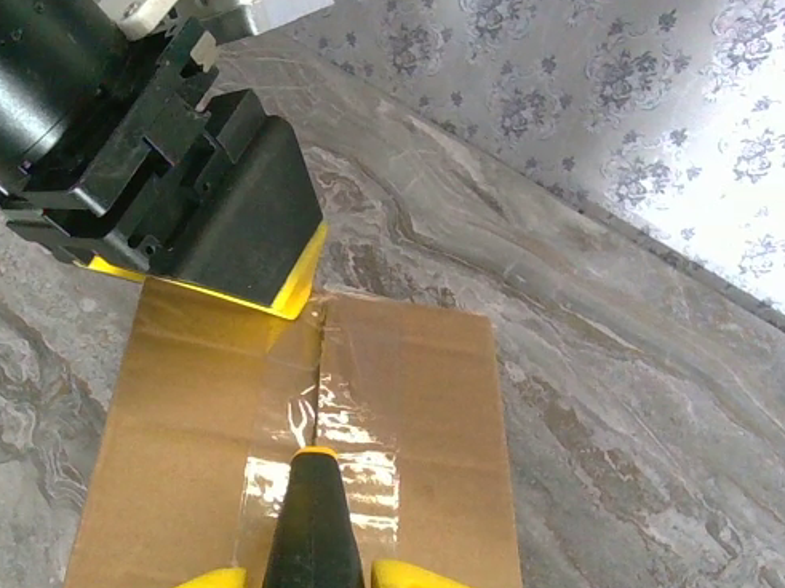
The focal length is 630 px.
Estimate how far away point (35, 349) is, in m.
0.38
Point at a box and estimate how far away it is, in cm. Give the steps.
Pixel: (226, 389)
Edge pixels: (99, 458), (502, 430)
Apparent span = √((502 − 99)² + (458 − 430)²) = 404 px
Actual span ≈ 13.3 cm
Distance = focal length × actual span ÷ apparent span = 630 × 13.3 ÷ 404 = 20.7 cm
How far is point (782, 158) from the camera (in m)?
0.46
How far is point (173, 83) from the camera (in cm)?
15.6
